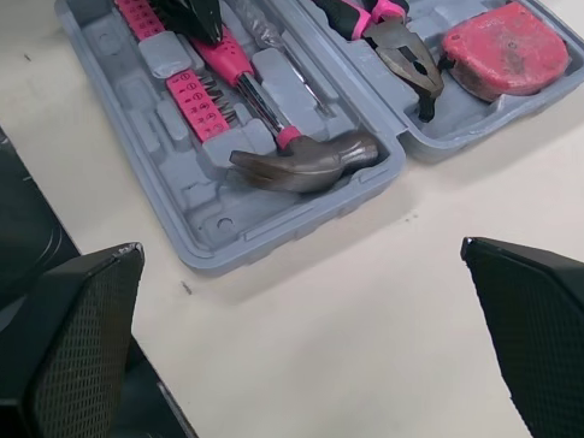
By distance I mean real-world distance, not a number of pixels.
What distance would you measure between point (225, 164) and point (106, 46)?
11.6 centimetres

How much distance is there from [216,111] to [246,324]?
11.1 cm

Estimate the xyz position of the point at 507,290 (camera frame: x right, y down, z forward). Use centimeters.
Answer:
(3.8, 1.3, 8.8)

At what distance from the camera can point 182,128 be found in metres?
0.24

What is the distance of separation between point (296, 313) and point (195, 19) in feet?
0.52

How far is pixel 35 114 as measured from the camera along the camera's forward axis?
0.26 meters

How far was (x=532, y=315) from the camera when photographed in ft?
0.26

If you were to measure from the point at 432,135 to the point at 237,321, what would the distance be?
0.14 m

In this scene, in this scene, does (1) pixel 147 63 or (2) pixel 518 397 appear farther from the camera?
(1) pixel 147 63

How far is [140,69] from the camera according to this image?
26.3cm

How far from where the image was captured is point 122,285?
0.293 ft

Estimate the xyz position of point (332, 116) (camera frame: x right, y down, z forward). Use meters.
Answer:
(0.021, -0.054, 0.252)

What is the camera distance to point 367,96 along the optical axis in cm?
25.4

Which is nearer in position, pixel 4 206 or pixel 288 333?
pixel 288 333

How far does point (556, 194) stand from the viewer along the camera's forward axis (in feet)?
0.84

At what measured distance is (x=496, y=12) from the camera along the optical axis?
28.0cm

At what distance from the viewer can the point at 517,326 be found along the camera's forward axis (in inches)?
3.37

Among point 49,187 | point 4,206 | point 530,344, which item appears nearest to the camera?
point 530,344

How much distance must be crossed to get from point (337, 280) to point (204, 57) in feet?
0.47

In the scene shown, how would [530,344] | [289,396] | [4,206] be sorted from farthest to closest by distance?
1. [4,206]
2. [289,396]
3. [530,344]

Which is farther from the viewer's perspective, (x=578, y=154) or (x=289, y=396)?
(x=578, y=154)

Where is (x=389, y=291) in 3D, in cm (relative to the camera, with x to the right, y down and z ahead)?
(4.6, 3.4, 22.8)

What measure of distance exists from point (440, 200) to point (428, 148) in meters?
0.03
